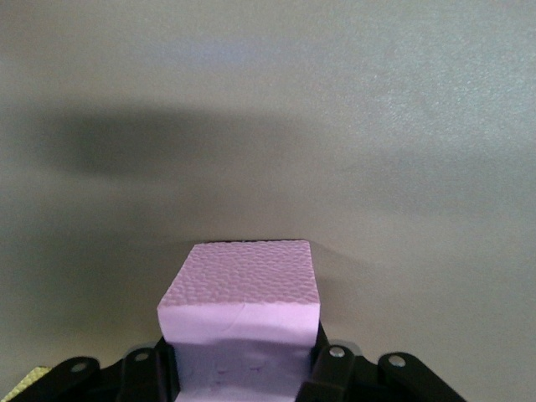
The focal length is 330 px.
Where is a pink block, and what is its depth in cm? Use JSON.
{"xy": [239, 310], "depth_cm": 11.2}
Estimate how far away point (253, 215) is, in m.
0.17
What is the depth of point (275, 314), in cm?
11.3
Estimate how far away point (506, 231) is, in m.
0.16
